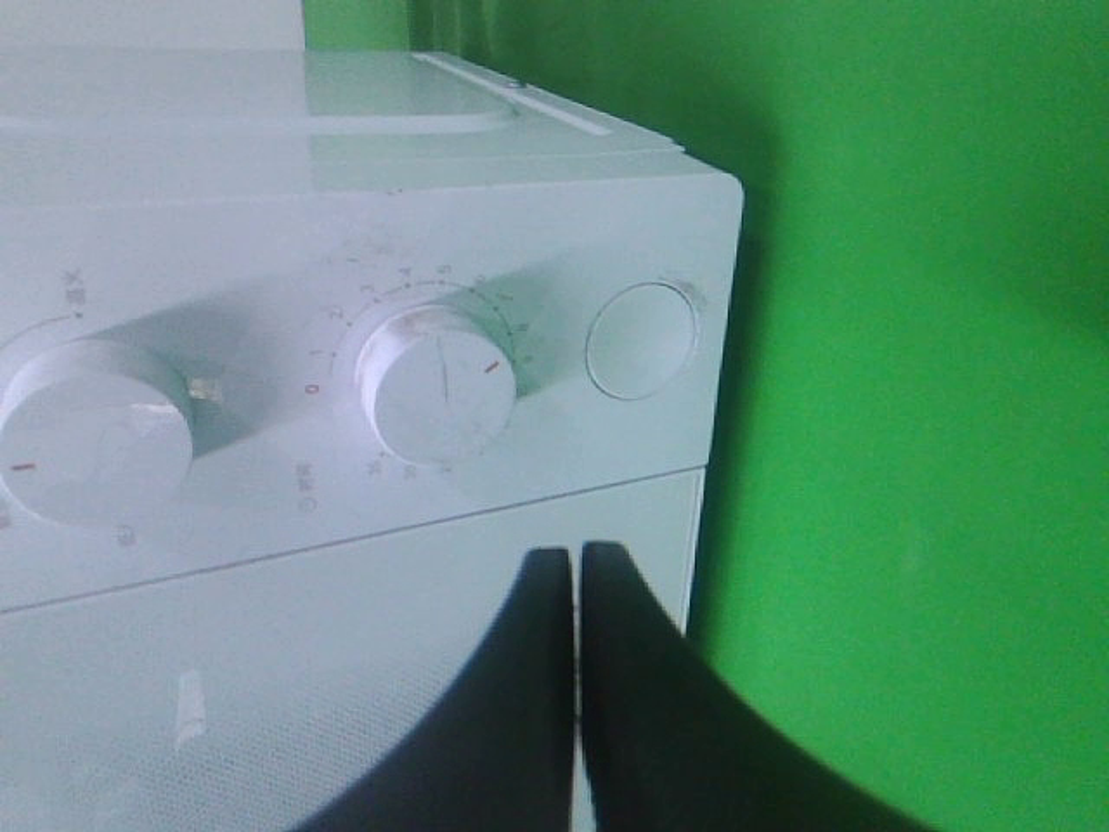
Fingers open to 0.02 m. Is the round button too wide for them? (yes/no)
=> yes
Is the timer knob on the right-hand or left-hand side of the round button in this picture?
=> left
